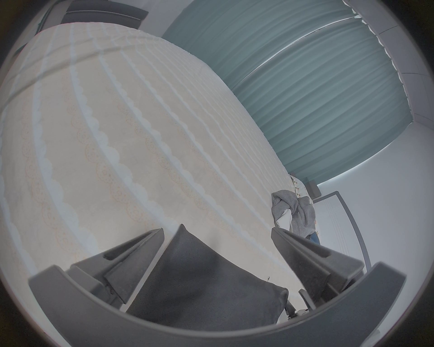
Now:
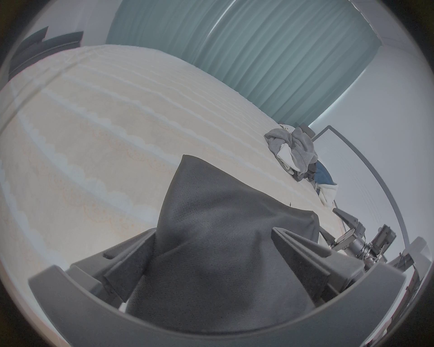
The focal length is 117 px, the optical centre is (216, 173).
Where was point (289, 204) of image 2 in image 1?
[268, 278]
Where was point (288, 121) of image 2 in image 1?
[299, 174]
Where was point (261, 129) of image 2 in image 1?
[272, 184]
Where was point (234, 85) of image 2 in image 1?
[261, 124]
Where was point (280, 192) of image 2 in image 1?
[263, 265]
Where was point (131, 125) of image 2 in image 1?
[140, 168]
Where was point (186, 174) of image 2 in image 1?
[178, 253]
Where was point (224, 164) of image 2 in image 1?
[220, 234]
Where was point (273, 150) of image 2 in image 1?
[275, 214]
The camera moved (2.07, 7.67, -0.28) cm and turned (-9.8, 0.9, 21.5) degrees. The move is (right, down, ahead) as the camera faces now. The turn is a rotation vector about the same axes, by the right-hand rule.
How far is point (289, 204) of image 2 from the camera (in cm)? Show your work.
Same point in image 1: (268, 278)
Lens distortion: too large to triangulate
Estimated depth ≈ 24.9 cm
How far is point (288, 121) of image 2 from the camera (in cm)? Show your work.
Same point in image 1: (299, 174)
Lens distortion: too large to triangulate
Estimated depth ≈ 141.6 cm
